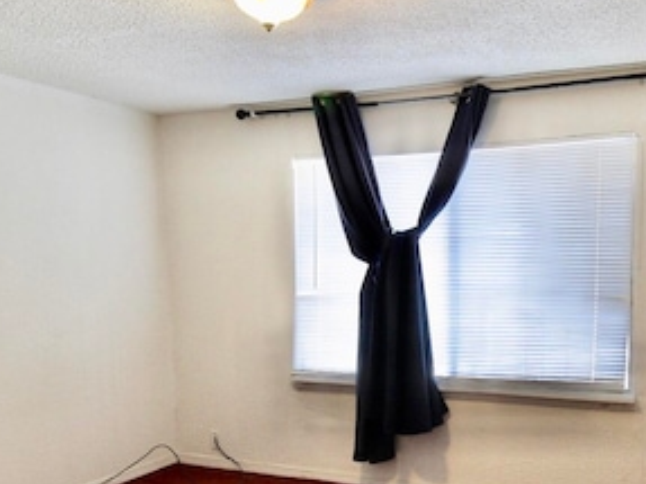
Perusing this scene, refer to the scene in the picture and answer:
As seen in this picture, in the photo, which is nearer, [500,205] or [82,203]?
[500,205]

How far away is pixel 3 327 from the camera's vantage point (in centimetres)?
362

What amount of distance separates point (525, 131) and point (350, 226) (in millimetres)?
1069

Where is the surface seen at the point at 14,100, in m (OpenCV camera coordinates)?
(-1.52, -0.69, 3.76)

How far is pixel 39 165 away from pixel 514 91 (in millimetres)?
2527

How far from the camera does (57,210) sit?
153 inches

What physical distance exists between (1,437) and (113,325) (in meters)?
0.88

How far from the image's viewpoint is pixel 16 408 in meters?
3.63

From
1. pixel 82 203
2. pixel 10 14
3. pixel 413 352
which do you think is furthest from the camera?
pixel 82 203

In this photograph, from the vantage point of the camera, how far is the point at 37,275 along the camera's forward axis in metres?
3.78

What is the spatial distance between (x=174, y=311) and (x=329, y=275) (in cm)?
122

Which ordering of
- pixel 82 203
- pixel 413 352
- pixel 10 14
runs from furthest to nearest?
pixel 82 203 → pixel 413 352 → pixel 10 14

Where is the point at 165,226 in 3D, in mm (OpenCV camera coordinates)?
(-982, -75, 4537)

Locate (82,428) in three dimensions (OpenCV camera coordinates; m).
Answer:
(-1.35, 1.09, 3.92)

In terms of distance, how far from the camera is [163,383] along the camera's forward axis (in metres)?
4.45

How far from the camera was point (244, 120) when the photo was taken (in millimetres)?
4247

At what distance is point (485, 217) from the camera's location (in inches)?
134

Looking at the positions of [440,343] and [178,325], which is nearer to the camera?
[440,343]

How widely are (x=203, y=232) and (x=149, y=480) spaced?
1589mm

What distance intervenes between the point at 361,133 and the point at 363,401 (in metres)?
1.47

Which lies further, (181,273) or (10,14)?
(181,273)

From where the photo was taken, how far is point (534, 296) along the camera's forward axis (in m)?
3.24

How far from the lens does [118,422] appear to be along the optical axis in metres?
4.14
